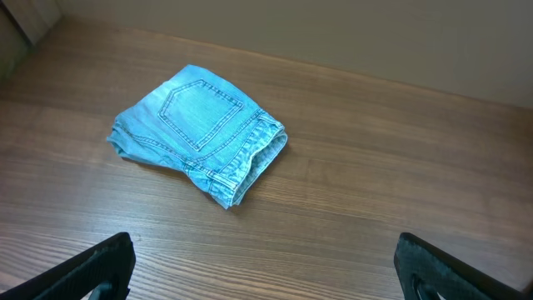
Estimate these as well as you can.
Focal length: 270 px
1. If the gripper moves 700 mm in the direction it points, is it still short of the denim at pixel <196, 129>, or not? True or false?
false
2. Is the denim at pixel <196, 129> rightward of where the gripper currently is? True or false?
false
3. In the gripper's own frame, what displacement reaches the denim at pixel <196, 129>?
129 mm to the left / 111 mm down / 391 mm forward
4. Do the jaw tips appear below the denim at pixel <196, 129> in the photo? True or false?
true
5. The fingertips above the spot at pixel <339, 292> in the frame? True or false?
true
